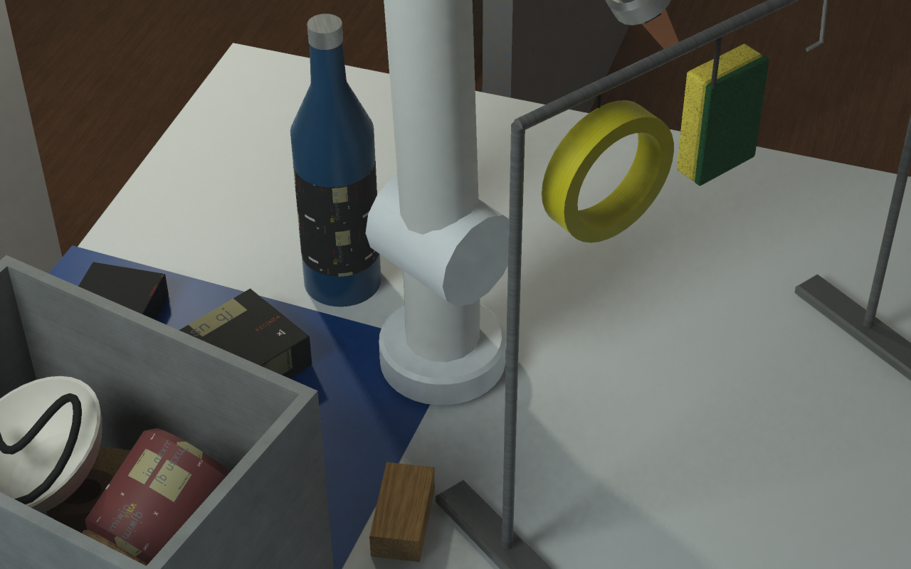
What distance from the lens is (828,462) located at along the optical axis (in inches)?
57.27

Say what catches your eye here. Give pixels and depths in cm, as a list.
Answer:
- sponge (722, 114): 121.5 cm
- bowl (48, 439): 130.3 cm

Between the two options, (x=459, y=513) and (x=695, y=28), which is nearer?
(x=459, y=513)

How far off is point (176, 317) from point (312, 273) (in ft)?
0.455

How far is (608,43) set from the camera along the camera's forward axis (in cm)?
337.6

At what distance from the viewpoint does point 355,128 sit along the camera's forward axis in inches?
58.18

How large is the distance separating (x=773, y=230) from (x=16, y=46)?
2.282 meters

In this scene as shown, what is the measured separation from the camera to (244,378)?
1.241 metres

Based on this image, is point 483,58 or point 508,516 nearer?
point 508,516

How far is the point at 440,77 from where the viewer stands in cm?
127.9

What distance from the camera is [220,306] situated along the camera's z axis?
1.547 m

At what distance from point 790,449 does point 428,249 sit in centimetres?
37.1

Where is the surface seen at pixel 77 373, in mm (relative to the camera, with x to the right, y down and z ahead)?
(-311, 74, 1367)

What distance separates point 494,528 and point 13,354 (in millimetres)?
424

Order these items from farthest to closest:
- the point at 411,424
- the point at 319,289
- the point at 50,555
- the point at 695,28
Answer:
1. the point at 695,28
2. the point at 319,289
3. the point at 411,424
4. the point at 50,555

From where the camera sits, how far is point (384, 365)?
1514 millimetres

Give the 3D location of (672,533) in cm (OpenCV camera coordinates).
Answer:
(18.3, 21.0, 139.8)

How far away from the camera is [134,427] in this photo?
1.373 m
